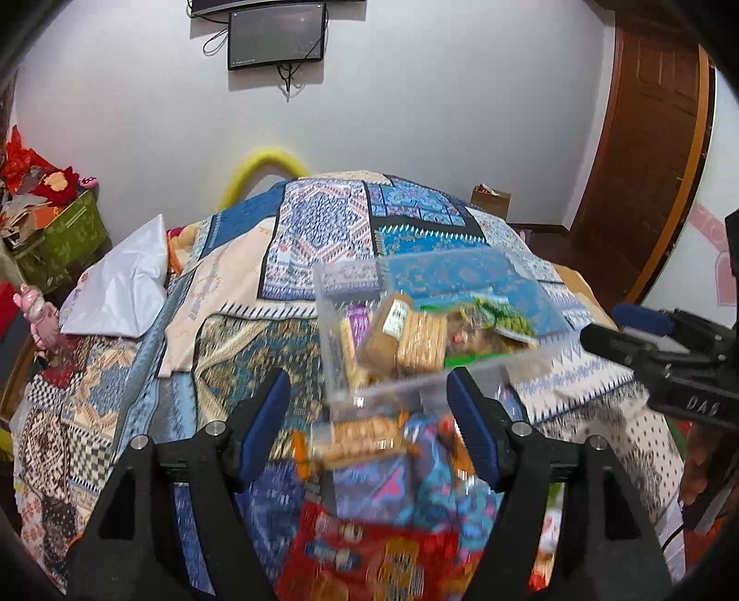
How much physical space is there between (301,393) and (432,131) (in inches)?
54.48

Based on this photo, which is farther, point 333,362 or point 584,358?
point 584,358

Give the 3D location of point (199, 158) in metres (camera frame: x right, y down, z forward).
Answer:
(-0.786, -0.643, 1.022)

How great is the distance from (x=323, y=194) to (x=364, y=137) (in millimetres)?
887

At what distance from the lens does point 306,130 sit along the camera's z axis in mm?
1095

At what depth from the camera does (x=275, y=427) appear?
0.086m

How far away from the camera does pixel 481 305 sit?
297 millimetres

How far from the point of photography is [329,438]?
8.62 inches

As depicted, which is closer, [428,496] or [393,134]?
[428,496]

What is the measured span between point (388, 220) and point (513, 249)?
0.261m

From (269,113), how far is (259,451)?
131.7 cm

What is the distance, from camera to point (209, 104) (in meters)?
0.870

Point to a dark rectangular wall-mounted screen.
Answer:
(275, 37)

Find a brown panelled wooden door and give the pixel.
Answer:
(646,139)

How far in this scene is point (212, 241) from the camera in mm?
544

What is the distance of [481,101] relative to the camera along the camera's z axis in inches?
44.59

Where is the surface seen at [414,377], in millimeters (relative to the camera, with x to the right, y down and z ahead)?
(36, 63, 222)

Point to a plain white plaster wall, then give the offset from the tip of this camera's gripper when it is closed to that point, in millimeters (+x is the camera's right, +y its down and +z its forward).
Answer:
(438, 115), offset (338, -939, 1035)

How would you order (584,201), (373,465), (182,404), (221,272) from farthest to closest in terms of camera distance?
(584,201) → (221,272) → (182,404) → (373,465)

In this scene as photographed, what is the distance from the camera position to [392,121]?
1.152 metres
